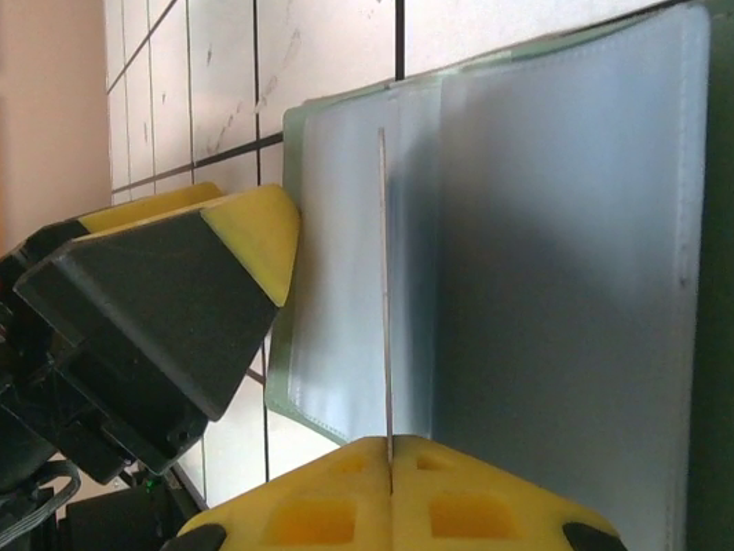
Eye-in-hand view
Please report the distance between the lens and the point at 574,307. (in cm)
9.0 cm

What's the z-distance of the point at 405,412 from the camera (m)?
0.134 m

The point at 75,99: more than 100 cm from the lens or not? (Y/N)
N

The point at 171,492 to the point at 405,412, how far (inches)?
11.1 in

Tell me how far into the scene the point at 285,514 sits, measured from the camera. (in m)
0.070 m

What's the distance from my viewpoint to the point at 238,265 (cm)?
14.9 cm

